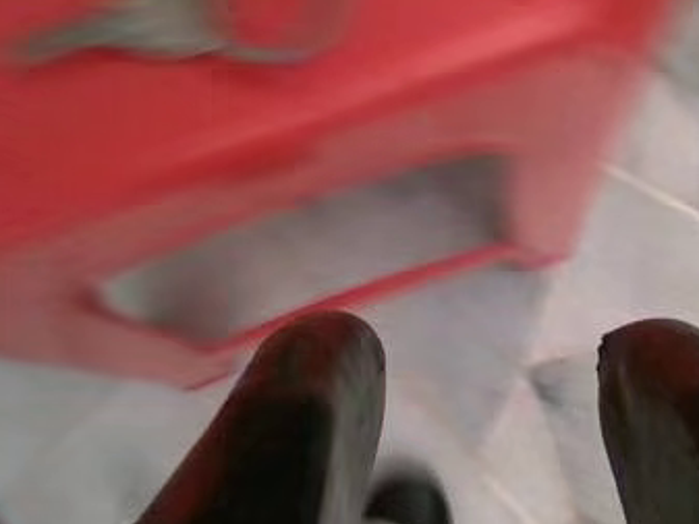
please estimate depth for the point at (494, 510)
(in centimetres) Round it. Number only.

64

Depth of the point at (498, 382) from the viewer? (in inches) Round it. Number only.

26

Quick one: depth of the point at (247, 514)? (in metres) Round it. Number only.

0.06

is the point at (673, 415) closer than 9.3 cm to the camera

yes

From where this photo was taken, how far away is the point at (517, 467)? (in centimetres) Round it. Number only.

64

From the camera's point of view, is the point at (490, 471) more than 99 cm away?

no

